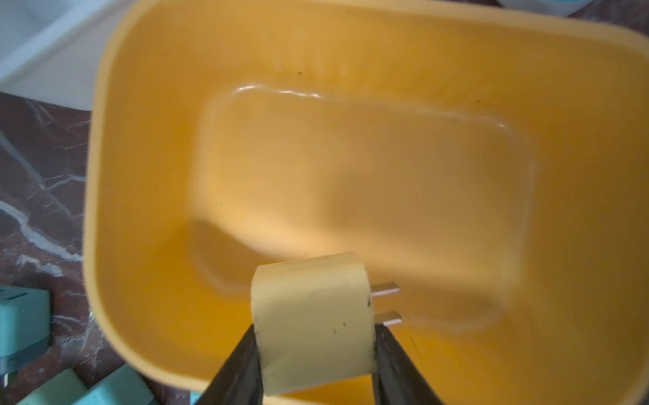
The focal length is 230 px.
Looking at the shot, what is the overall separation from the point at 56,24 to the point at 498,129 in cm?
23.0

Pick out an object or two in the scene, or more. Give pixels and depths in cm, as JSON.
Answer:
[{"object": "yellow storage box", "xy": [140, 140], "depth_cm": 11.2}, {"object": "pale yellow plug", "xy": [312, 315], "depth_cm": 8.1}]

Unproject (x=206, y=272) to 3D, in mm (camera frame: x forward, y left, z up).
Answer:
(158, 76, -44)

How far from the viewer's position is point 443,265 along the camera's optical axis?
15.4 cm

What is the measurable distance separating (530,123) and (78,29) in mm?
231

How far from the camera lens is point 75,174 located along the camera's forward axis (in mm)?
166

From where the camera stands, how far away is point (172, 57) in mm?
112

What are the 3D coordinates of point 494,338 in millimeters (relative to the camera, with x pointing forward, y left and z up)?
(142, -112, -78)

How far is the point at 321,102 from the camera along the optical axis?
150mm

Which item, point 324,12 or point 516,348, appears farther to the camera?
point 516,348

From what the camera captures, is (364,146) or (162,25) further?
(364,146)

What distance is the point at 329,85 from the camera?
0.144 metres

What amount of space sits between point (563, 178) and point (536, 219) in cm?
2.7

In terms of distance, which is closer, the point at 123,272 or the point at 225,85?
the point at 123,272

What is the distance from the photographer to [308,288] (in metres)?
0.082

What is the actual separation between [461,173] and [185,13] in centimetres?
17.1

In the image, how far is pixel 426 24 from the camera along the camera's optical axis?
9.2 centimetres

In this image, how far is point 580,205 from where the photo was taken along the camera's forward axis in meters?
0.121
